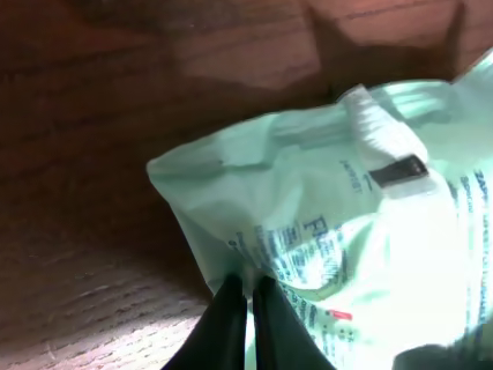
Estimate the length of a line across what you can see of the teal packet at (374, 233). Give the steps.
True span ≈ 6.1 cm
Opposite edges: (337, 103), (408, 348)
Span in the image = √((408 - 337)² + (348 - 103)²) = 255 px
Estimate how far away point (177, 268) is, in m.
0.084
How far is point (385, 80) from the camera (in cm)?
8.9
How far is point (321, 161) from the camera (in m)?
0.077
